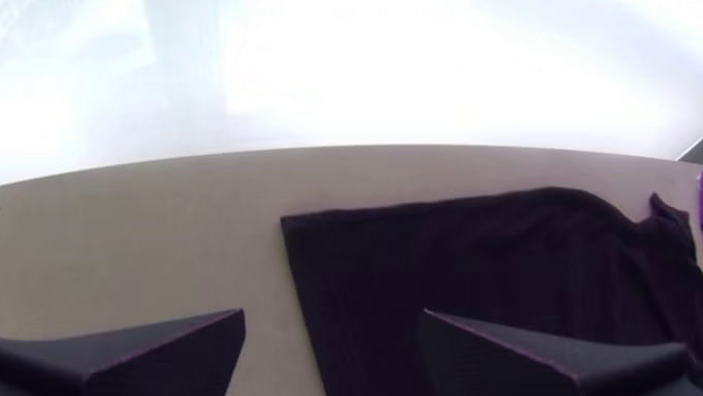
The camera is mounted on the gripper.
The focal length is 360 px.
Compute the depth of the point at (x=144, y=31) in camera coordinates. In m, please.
0.292 metres
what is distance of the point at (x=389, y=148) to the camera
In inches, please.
12.0 inches
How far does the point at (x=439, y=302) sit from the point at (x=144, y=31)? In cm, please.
36.9 centimetres
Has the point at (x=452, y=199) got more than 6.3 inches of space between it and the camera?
yes
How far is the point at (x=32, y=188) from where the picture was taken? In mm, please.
219 millimetres
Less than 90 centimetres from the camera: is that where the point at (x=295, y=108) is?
yes
